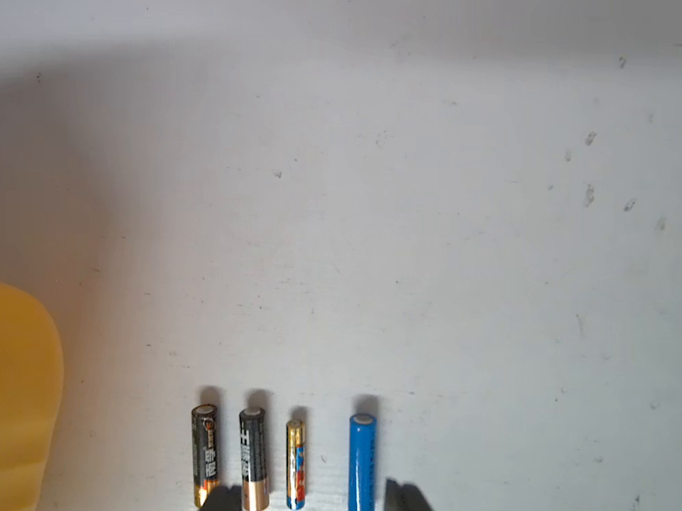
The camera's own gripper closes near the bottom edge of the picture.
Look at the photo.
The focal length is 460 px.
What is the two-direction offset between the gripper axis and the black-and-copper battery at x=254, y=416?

left by 0.027 m / down by 0.091 m

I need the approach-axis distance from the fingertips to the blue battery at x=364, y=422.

0.105 m

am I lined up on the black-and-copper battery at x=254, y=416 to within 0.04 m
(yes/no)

no

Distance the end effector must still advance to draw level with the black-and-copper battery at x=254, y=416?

0.113 m

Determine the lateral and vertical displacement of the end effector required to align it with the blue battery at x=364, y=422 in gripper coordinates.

right by 0.028 m / down by 0.085 m

